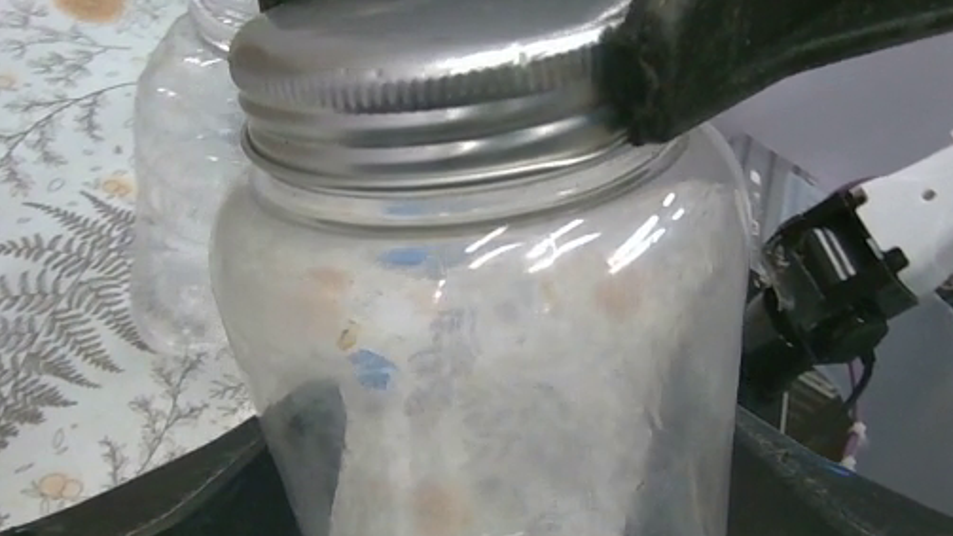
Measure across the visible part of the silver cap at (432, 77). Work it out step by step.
Physical span: about 3.5 cm
Opposite edges: (242, 105), (598, 54)
Apparent span = sqrt((598 - 242)^2 + (105 - 54)^2) = 360 px
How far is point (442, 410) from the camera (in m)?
0.08
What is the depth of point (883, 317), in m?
0.43
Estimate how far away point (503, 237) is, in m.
0.07
